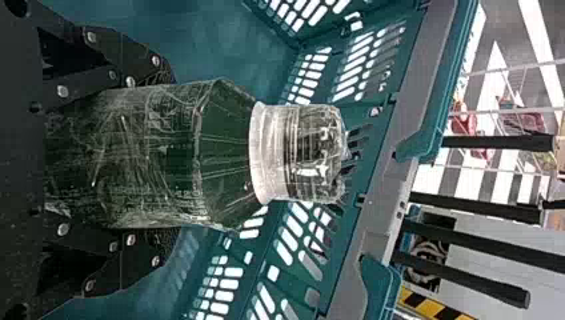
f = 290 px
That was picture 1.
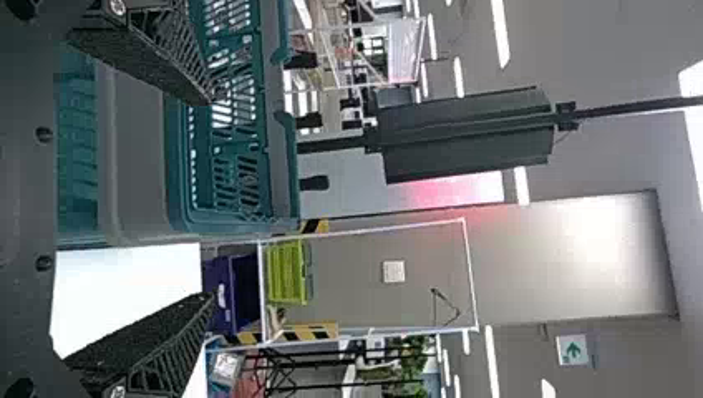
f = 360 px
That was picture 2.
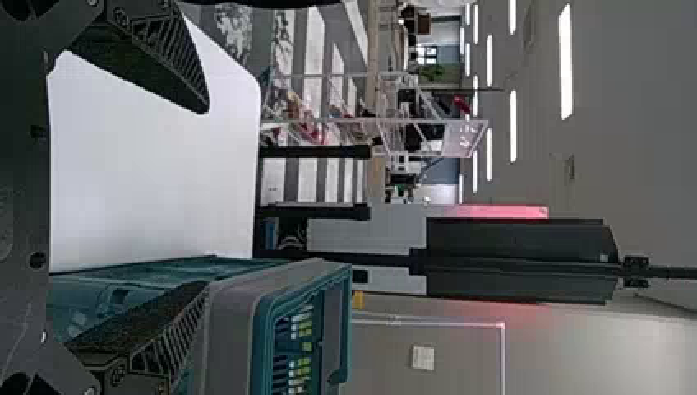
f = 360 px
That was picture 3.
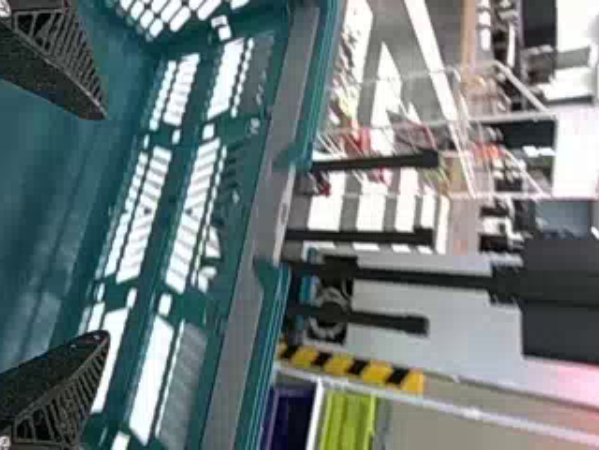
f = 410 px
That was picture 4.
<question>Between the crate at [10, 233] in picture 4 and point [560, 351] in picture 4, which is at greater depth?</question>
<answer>point [560, 351] in picture 4</answer>
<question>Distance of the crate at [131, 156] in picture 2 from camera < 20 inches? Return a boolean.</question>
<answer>True</answer>
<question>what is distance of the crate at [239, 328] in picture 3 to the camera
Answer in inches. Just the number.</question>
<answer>9.6</answer>
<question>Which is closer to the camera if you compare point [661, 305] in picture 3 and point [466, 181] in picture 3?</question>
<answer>point [661, 305] in picture 3</answer>
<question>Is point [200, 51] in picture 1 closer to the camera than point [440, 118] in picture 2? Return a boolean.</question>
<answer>True</answer>
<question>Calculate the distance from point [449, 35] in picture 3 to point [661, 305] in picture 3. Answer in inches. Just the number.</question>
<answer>211.6</answer>
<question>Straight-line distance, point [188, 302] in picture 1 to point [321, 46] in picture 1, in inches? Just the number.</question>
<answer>14.3</answer>
